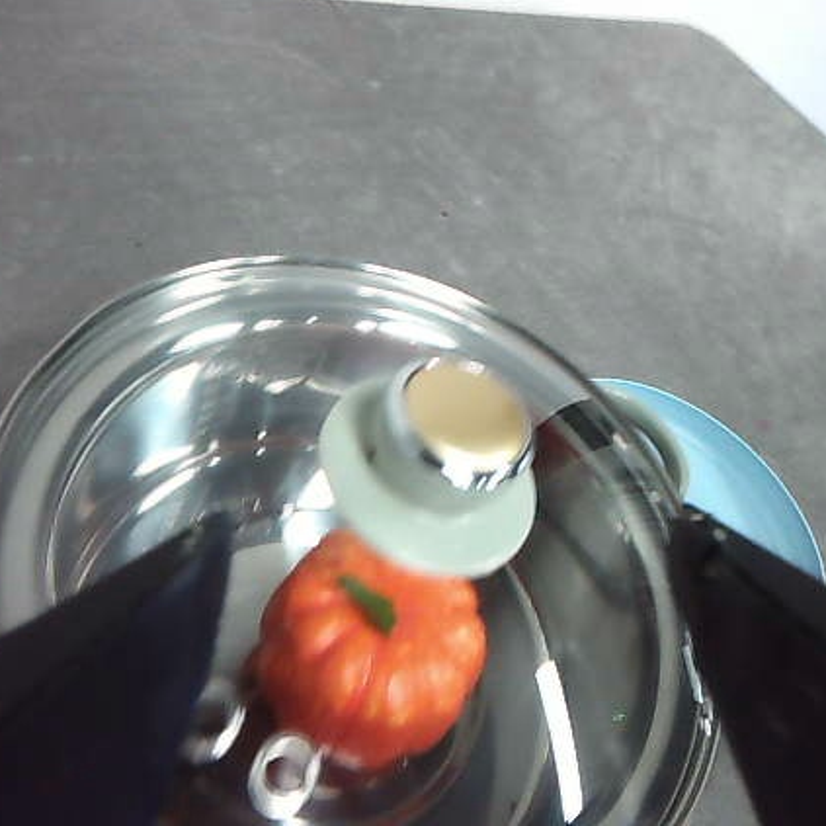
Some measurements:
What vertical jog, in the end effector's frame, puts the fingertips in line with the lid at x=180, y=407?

61 millimetres down

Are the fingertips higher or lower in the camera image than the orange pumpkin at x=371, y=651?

higher

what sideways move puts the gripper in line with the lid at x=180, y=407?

101 millimetres to the left

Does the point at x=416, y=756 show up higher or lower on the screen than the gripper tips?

lower

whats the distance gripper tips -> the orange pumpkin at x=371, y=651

approx. 182 millimetres

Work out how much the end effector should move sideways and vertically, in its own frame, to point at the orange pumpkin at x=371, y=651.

27 millimetres to the left and 124 millimetres down

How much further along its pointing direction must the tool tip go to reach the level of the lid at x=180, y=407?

approx. 188 millimetres

